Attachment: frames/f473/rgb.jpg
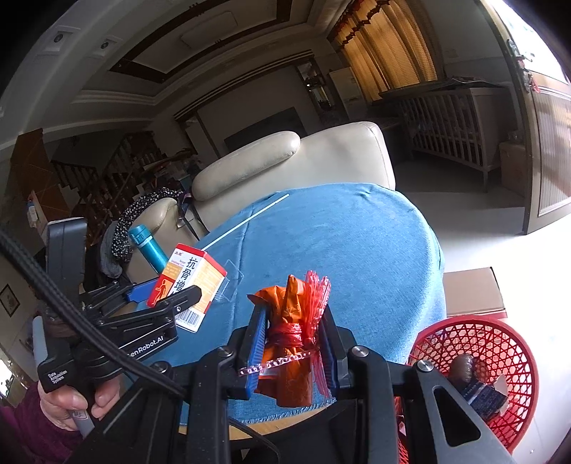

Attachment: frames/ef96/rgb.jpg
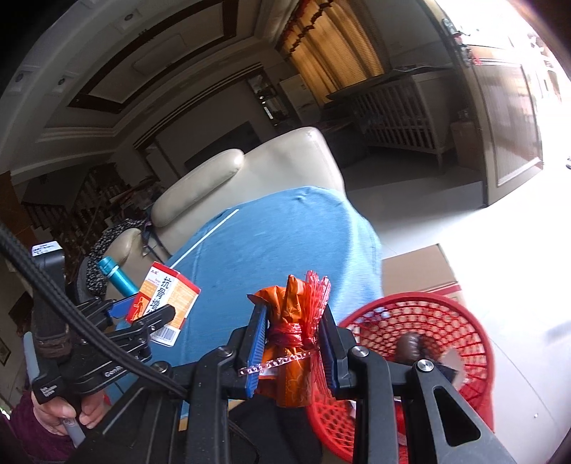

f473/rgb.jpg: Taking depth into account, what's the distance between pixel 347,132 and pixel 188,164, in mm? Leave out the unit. 3756
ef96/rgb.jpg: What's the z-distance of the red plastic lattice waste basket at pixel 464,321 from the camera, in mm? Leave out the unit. 207
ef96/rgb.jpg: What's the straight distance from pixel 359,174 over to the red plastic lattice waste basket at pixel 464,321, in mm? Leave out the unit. 2264
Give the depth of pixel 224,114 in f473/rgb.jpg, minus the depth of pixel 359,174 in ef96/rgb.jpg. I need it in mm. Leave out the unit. 1794
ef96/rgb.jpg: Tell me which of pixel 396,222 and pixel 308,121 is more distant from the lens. pixel 308,121
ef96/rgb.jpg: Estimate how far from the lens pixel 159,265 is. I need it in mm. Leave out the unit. 221
